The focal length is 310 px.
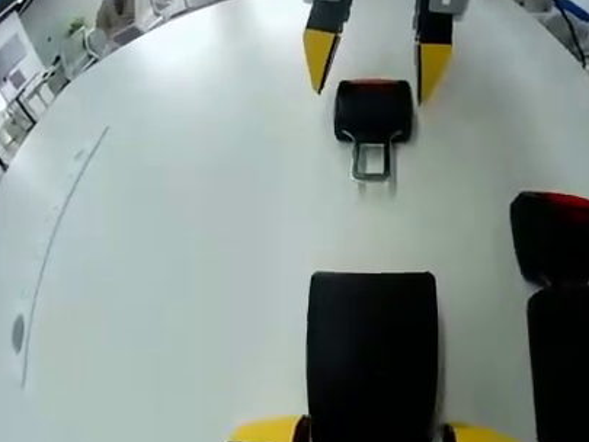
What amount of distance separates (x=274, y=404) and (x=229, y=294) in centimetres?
6.1

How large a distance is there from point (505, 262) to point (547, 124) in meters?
0.140

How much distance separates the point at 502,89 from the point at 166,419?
1.086ft

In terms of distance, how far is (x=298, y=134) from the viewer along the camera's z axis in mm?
208

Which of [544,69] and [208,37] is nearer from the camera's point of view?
[544,69]

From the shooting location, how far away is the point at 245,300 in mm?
153

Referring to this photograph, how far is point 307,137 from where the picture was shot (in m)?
0.205

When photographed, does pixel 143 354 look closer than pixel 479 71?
Yes

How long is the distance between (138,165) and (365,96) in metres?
0.192

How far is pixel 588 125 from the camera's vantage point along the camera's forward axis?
0.165m

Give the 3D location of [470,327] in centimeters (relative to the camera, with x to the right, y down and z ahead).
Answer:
(7.9, 4.8, 11.7)

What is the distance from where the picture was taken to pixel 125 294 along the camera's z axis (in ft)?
0.581

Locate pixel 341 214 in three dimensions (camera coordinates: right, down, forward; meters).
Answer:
(0.025, -0.004, 0.165)

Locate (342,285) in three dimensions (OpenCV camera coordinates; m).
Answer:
(0.018, 0.024, 0.111)

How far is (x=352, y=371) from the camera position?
0.095 m

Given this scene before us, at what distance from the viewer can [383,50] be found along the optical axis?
0.843 ft

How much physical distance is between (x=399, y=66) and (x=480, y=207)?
0.157m

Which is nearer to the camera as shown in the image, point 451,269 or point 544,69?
point 451,269

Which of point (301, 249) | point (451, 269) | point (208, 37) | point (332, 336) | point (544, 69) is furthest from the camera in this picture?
point (208, 37)

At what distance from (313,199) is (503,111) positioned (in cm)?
16.2

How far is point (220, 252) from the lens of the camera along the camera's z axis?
0.565 feet

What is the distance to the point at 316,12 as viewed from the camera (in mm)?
174

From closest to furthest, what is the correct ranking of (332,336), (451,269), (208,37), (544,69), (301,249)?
1. (332,336)
2. (451,269)
3. (301,249)
4. (544,69)
5. (208,37)
